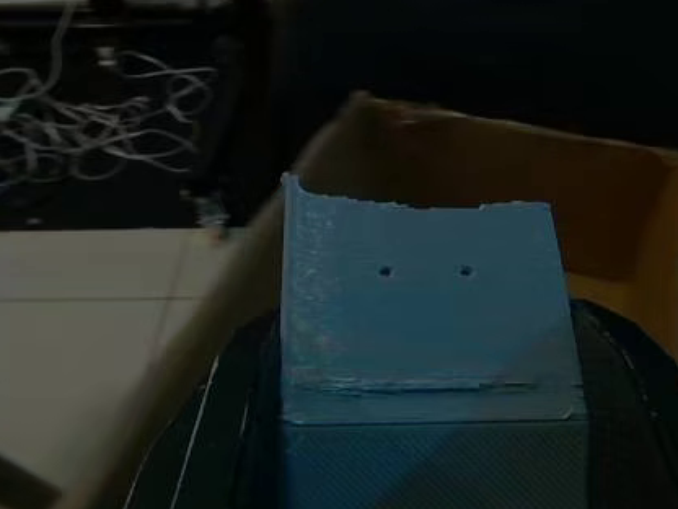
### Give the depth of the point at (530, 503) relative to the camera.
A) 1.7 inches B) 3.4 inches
B

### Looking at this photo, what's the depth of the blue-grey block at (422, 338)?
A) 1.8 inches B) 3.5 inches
B

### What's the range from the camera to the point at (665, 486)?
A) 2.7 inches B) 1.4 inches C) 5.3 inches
A

